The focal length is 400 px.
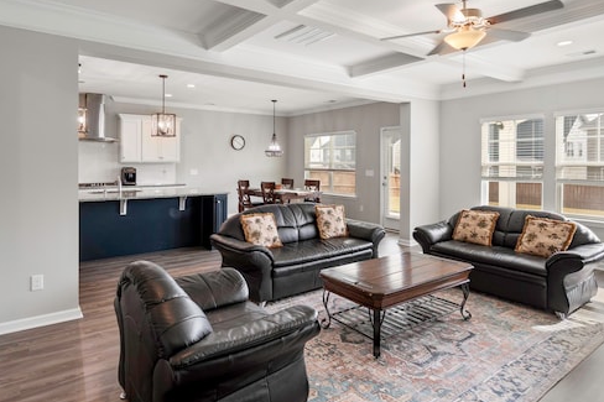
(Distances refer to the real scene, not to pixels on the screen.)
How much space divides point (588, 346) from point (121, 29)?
4.85 m

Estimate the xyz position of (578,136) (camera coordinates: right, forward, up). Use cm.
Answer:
(388, 563, 91)

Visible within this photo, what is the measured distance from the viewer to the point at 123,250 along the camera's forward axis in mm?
5868

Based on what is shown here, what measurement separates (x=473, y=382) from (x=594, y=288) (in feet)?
7.86

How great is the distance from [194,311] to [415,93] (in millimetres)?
5864

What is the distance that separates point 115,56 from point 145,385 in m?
3.24

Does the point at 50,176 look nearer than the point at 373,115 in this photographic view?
Yes

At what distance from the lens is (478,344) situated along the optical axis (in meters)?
3.21

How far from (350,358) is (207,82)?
539 centimetres

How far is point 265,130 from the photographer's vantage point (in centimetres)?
1057

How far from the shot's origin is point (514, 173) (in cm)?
635

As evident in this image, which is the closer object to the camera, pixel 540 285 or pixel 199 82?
pixel 540 285

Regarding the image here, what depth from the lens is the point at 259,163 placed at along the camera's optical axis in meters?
10.5

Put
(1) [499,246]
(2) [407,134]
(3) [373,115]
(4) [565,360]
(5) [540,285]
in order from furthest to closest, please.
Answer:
1. (3) [373,115]
2. (2) [407,134]
3. (1) [499,246]
4. (5) [540,285]
5. (4) [565,360]

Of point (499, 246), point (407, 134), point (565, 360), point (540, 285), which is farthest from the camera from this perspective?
point (407, 134)

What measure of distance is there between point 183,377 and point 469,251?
12.0 feet

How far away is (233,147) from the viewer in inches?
394

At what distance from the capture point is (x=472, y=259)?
14.3 feet

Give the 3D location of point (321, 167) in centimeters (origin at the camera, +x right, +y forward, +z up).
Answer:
(47, 1000, 85)

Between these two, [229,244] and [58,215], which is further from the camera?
[229,244]

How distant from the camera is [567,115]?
5659 mm

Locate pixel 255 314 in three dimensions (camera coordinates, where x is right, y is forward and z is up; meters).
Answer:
(-0.29, 2.48, -0.71)

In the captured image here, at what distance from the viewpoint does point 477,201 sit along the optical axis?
6.78 metres
